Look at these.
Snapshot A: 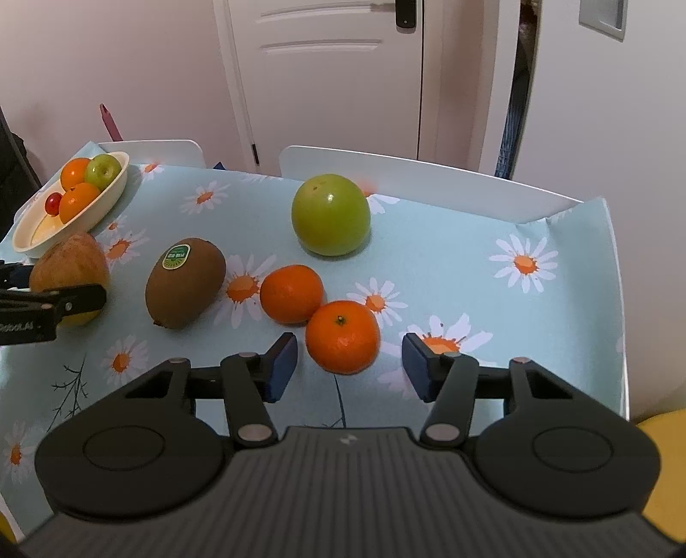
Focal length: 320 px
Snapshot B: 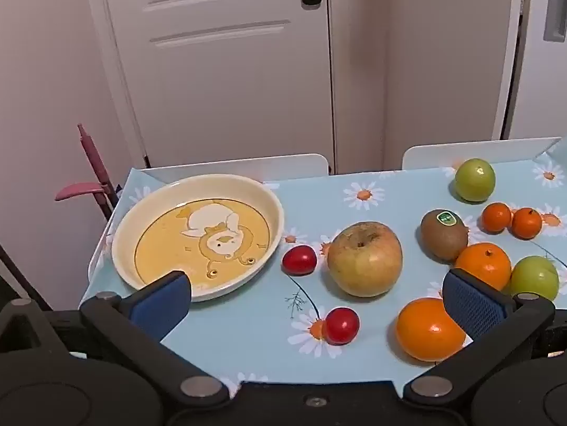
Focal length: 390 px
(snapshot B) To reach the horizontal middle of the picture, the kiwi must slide left.
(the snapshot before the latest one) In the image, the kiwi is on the left.
